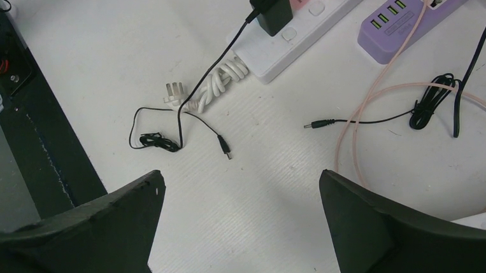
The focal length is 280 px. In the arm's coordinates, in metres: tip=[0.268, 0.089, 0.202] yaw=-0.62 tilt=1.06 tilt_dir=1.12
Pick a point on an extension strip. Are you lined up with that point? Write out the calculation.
Extension strip: pixel (388, 26)
Spot straight below the gripper: (289, 178)
Offset right in the image ≈ 0.115 m
Offset up in the image ≈ 0.157 m
Image right, in the arm's axes = (cos(yaw), sin(yaw)) = (cos(-0.62), sin(-0.62)) = (0.814, -0.581)
Image up, in the arm's axes = (-sin(yaw), cos(yaw)) = (0.581, 0.814)
Move = offset right * image right + offset up * image up = 0.115 * (0.814, -0.581) + 0.157 * (0.581, 0.814) = (0.185, 0.061) m
Goal = tip + move = (0.268, 0.089) + (0.185, 0.061) = (0.453, 0.150) m
Length of the move = sqrt(0.185^2 + 0.061^2) = 0.195 m
Lined up (within 0.02 m)? 0.195 >= 0.02, so no
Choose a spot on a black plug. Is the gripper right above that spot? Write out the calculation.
Black plug: pixel (269, 1)
Spot straight below the gripper: (289, 178)
Offset right in the image ≈ -0.001 m
Offset up in the image ≈ 0.176 m
Image right, in the arm's axes = (cos(yaw), sin(yaw)) = (cos(-0.62), sin(-0.62)) = (0.814, -0.581)
Image up, in the arm's axes = (-sin(yaw), cos(yaw)) = (0.581, 0.814)
Move = offset right * image right + offset up * image up = -0.001 * (0.814, -0.581) + 0.176 * (0.581, 0.814) = (0.101, 0.144) m
Goal = tip + move = (0.268, 0.089) + (0.101, 0.144) = (0.369, 0.233) m
Length of the move = sqrt(0.101^2 + 0.144^2) = 0.176 m
Lined up (within 0.02 m)? 0.176 >= 0.02, so no
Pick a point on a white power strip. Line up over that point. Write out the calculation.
White power strip: pixel (267, 53)
Spot straight below the gripper: (289, 178)
Offset right in the image ≈ -0.017 m
Offset up in the image ≈ 0.148 m
Image right, in the arm's axes = (cos(yaw), sin(yaw)) = (cos(-0.62), sin(-0.62)) = (0.814, -0.581)
Image up, in the arm's axes = (-sin(yaw), cos(yaw)) = (0.581, 0.814)
Move = offset right * image right + offset up * image up = -0.017 * (0.814, -0.581) + 0.148 * (0.581, 0.814) = (0.072, 0.130) m
Goal = tip + move = (0.268, 0.089) + (0.072, 0.130) = (0.340, 0.219) m
Length of the move = sqrt(0.072^2 + 0.130^2) = 0.149 m
Lined up before moving (within 0.02 m)? 0.149 >= 0.02, so no
